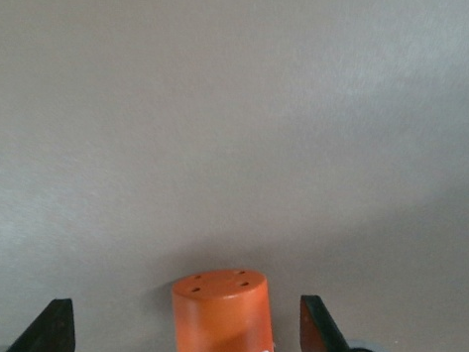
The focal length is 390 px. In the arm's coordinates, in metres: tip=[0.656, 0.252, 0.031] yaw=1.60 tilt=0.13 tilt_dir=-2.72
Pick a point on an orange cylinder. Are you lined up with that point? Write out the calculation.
Orange cylinder: at (222, 336)
Where the gripper would land: (189, 304)
Error right in the picture ≈ 0.014 m
Error up in the picture ≈ -0.011 m
Picture right, in the arm's axes = (cos(yaw), sin(yaw)) = (cos(1.60), sin(1.60)) = (-0.029, 1.000)
Picture up, in the arm's axes = (-sin(yaw), cos(yaw)) = (-1.000, -0.029)
Move = error right × picture right + error up × picture up = 0.014 × (-0.029, 1.000) + (-0.011) × (-1.000, -0.029) = (0.011, 0.014) m
Target = tip + move = (0.656, 0.252) + (0.011, 0.014) = (0.667, 0.266) m
Distance to move = √(0.011² + 0.014²) = 0.018 m
Lined up (within 0.02 m)? 0.018 < 0.02, so yes
